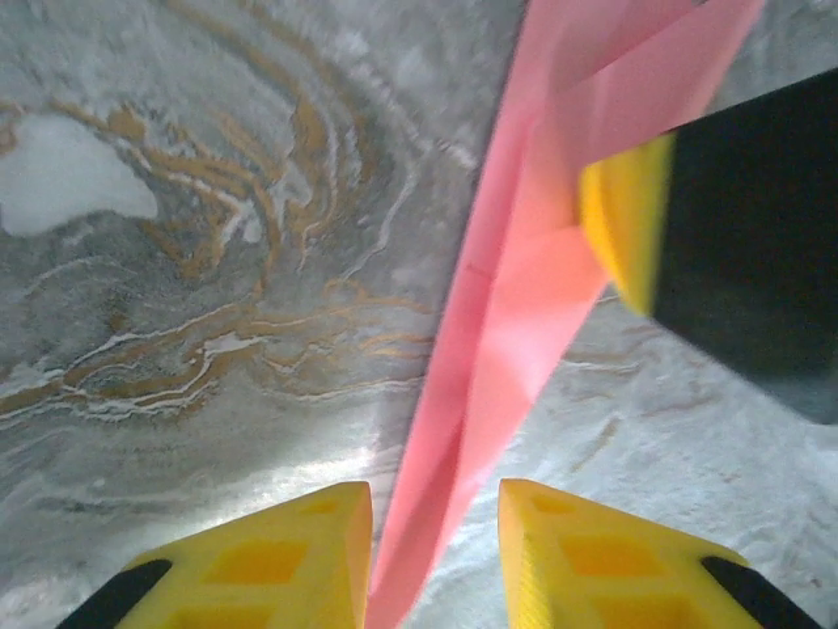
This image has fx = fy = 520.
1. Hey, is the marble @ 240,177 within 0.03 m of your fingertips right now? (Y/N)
N
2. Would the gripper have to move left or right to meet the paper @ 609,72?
Right, I think.
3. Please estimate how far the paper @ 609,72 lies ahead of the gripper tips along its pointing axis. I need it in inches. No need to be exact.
Still 3 in.
